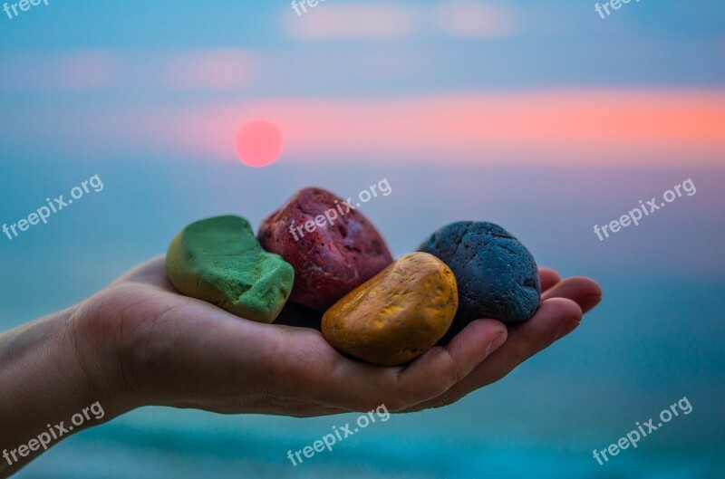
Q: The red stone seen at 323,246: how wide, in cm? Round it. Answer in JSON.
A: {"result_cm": 4}
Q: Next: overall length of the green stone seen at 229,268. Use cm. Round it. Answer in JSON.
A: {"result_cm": 4}
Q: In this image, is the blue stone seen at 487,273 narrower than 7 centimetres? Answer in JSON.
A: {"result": true}
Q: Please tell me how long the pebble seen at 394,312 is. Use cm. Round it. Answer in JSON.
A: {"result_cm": 4}
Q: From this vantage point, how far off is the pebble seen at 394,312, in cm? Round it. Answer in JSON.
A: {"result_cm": 31}
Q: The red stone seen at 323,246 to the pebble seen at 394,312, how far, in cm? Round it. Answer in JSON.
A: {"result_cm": 6}
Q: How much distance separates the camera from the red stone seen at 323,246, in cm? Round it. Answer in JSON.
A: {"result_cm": 36}
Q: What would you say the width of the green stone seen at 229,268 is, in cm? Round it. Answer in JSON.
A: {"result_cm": 3}
